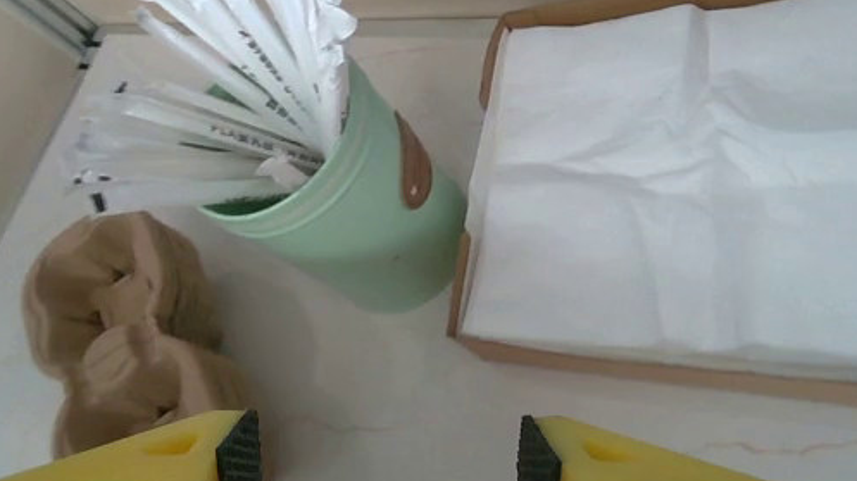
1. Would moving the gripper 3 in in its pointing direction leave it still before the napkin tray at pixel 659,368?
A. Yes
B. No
A
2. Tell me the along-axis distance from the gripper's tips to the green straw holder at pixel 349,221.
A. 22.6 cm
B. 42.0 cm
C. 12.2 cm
A
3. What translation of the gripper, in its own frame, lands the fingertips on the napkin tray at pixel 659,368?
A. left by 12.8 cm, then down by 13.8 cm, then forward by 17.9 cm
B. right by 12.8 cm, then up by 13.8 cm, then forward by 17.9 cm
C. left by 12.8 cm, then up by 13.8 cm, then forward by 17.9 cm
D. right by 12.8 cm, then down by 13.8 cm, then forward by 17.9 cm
D
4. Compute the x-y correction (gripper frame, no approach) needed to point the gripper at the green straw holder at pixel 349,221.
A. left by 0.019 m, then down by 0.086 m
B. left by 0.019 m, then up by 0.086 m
A
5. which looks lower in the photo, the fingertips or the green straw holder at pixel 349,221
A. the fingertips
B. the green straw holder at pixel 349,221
A
